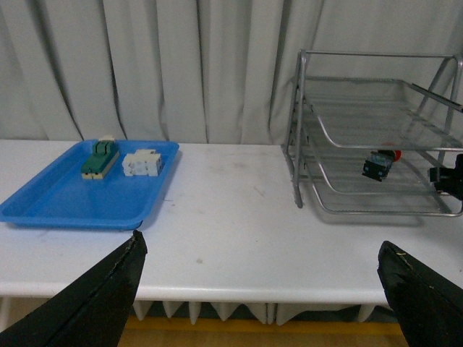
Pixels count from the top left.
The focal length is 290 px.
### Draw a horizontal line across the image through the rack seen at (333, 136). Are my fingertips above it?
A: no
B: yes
A

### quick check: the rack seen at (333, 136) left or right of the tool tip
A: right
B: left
A

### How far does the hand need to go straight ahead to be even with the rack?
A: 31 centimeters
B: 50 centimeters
A

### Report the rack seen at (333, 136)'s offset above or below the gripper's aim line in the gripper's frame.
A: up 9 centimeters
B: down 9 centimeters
B

